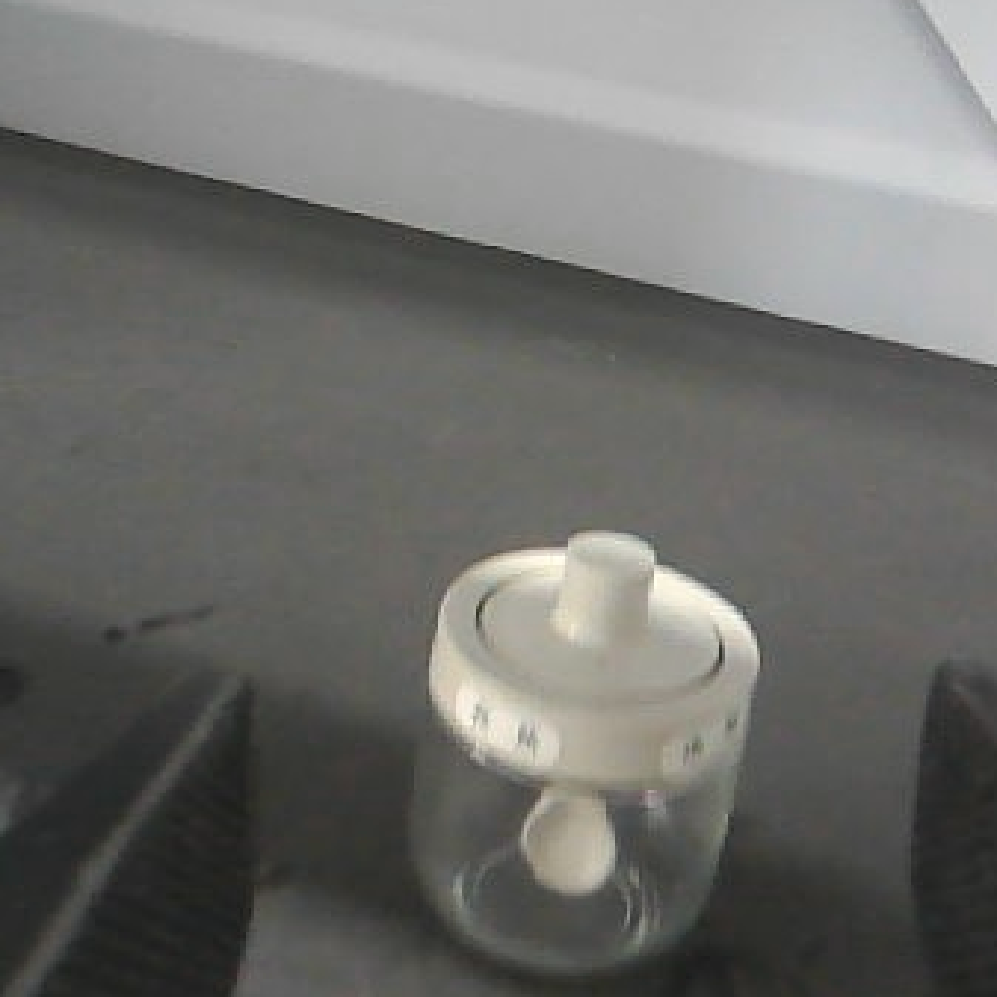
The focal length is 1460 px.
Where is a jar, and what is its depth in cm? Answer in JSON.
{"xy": [587, 758], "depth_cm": 33.0}
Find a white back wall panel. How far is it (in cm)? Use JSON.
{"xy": [622, 31], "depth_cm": 88.2}
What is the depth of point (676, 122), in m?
0.890
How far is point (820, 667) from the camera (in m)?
0.524
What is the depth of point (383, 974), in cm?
35.6
